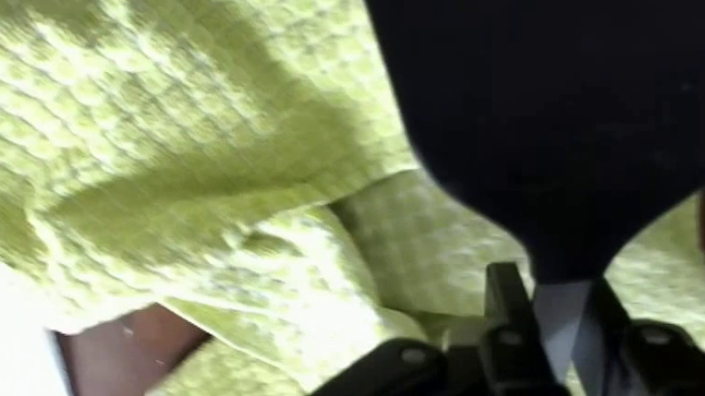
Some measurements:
[request] Please identify which of the spot at pixel <518, 281> and the spot at pixel <241, 358> is nearest the camera.
[reply] spot at pixel <518, 281>
[request] How far away from the viewer does the spot at pixel <349, 181> sit in millimetres? No need to be exact. Leave out the unit.
[reply] 269
[request] is the spot at pixel <672, 158> behind the spot at pixel <634, 289> depth-wise
(Y/N)
[reply] N
[request] What's the camera's distance to the spot at pixel <375, 140> in millimetres? No need to be exact. Leave out the unit.
[reply] 260
[request] I want to know how far the spot at pixel <156, 308> is from the camera. Measure in millimetres. No need to be exact. Leave out the unit.
[reply] 311
[request] Give me the direct distance from the spot at pixel <349, 181> to the spot at pixel <241, 358>. Measure in millimetres. No need to be exact. Leave out the unit.
[reply] 104
[request] Please determine how far apart the spot at pixel <375, 140> and the spot at pixel <634, 289> are. Measure in millimetres. No need to be exact. Leave out the unit.
[reply] 126
